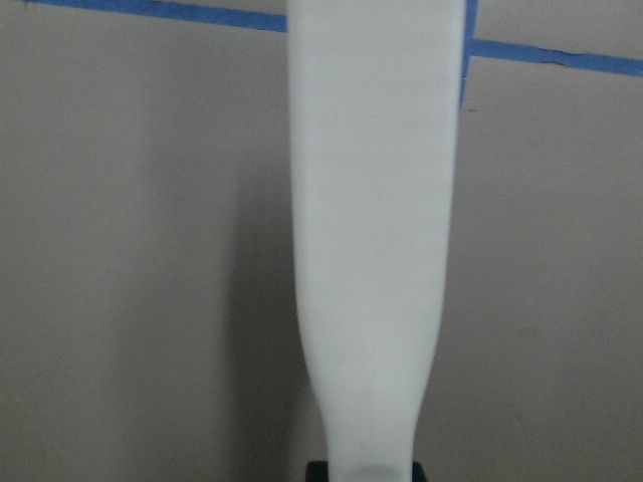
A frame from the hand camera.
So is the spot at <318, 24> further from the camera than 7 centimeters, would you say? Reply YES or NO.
YES

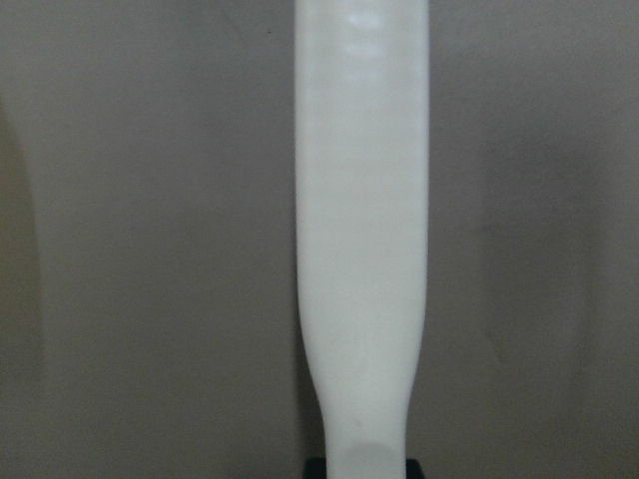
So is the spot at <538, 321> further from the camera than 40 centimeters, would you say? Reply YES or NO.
NO

